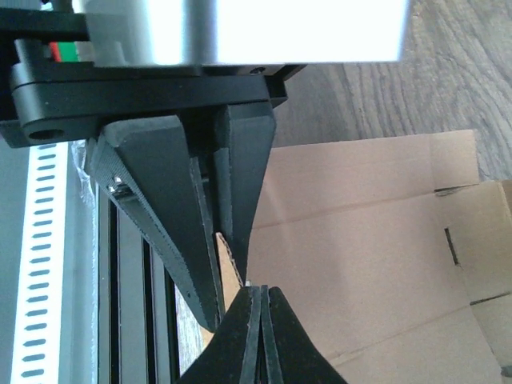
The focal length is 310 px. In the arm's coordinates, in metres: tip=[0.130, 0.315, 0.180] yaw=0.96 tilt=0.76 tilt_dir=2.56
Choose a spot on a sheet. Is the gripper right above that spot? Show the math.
Sheet: pixel (368, 256)
Spot straight below the gripper: (259, 304)
Gap right in the picture ≈ 0.086 m
Gap up in the picture ≈ 0.034 m
Picture right, in the arm's axes = (cos(yaw), sin(yaw)) = (cos(0.96), sin(0.96)) = (0.574, 0.819)
Picture up, in the arm's axes = (-sin(yaw), cos(yaw)) = (-0.819, 0.574)
Move = gap right × picture right + gap up × picture up = 0.086 × (0.574, 0.819) + 0.034 × (-0.819, 0.574) = (0.022, 0.090) m
Goal = tip + move = (0.130, 0.315) + (0.022, 0.090) = (0.152, 0.405) m
Length of the move = √(0.022² + 0.090²) = 0.093 m
Lined up (within 0.02 m)? 0.093 ≥ 0.02, so no
